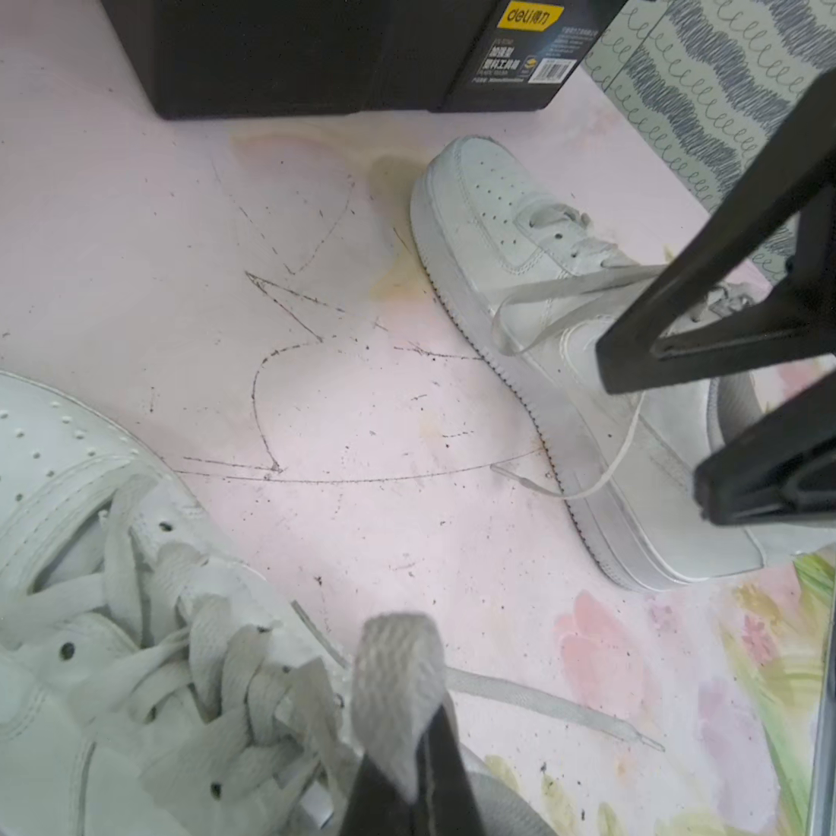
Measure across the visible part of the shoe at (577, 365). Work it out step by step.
Actual span ≈ 26.6 cm
Endpoints: (424, 173), (742, 572)
Span in pixels = √((742 - 424)² + (572 - 173)²) = 510 px
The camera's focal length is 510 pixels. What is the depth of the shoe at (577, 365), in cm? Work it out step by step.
Distance = focal length × actual span / span in pixels = 510 × 26.6 / 510 = 26.6 cm
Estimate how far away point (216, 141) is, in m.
0.283
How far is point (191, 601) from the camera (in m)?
0.127
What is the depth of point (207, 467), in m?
0.223
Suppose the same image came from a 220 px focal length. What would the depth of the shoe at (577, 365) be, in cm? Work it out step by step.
Distance = focal length × actual span / span in pixels = 220 × 26.6 / 510 = 11.5 cm
